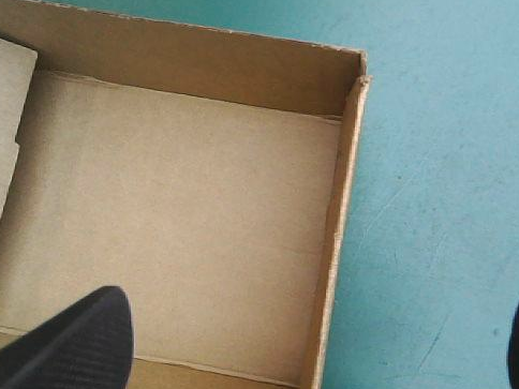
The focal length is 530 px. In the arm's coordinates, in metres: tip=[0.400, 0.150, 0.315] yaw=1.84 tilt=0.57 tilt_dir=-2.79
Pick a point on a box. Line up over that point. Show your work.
Box: at (182, 177)
Spot straight below the gripper: (333, 308)
Gap right in the picture: about -0.103 m
Gap up in the picture: about 0.083 m
Picture right, in the arm's axes = (cos(yaw), sin(yaw)) = (cos(1.84), sin(1.84)) = (-0.266, 0.964)
Picture up, in the arm's axes = (-sin(yaw), cos(yaw)) = (-0.964, -0.266)
Move = gap right * picture right + gap up * picture up = -0.103 * (-0.266, 0.964) + 0.083 * (-0.964, -0.266) = (-0.053, -0.121) m
Goal = tip + move = (0.400, 0.150) + (-0.053, -0.121) = (0.347, 0.029) m
Distance to move = sqrt((-0.053)^2 + (-0.121)^2) = 0.132 m
Lined up to begin with (within 0.02 m)? 0.132 >= 0.02, so no
